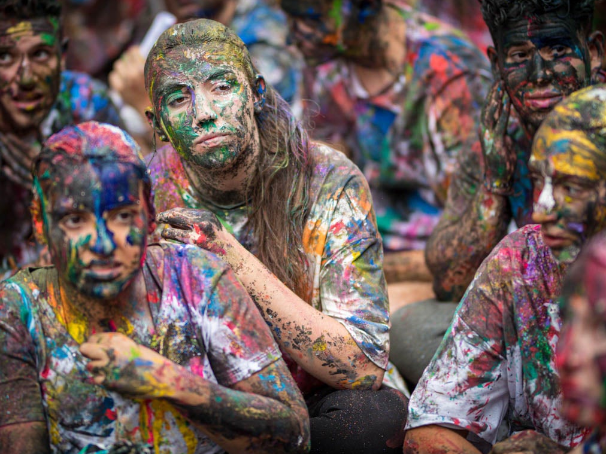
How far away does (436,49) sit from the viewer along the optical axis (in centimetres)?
928

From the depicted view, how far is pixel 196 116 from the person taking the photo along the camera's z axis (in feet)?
19.3

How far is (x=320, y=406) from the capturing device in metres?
5.90

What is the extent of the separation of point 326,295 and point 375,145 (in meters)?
3.79

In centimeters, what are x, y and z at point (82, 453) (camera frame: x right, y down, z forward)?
(-53, 55, 458)

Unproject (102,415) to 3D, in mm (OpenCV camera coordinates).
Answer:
(-490, 461, 4659)

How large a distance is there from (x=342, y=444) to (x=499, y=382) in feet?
2.33

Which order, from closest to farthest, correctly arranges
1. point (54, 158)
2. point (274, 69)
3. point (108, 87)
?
point (54, 158) → point (274, 69) → point (108, 87)

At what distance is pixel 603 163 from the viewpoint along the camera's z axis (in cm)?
437

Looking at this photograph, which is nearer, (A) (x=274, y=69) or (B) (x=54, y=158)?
(B) (x=54, y=158)

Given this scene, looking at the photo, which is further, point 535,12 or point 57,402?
point 535,12

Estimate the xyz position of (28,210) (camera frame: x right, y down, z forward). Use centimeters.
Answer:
(-128, -8, 888)

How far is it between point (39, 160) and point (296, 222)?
1757 millimetres

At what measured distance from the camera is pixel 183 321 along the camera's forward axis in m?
4.76

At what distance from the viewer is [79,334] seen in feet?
15.3

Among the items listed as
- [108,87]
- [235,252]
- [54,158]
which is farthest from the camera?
[108,87]

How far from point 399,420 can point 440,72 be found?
3.57 m

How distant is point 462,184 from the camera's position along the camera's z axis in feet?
26.6

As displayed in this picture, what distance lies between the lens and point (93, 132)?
4.59 m

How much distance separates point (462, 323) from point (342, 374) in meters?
0.68

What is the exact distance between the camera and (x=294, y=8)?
31.4 feet

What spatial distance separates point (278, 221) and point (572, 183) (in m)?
1.96
